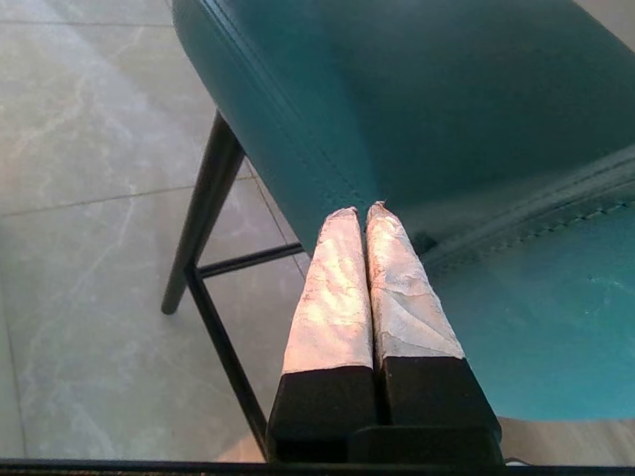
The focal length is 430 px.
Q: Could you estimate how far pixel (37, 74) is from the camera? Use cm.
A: 101
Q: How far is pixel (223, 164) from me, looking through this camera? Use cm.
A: 42
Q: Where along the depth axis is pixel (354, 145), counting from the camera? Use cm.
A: 23
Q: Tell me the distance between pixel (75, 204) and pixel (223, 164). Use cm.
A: 57
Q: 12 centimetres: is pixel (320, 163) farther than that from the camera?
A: yes
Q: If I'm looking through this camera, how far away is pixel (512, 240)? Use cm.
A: 13
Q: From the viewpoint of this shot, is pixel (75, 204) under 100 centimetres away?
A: yes
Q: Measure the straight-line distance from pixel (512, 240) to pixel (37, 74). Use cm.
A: 120
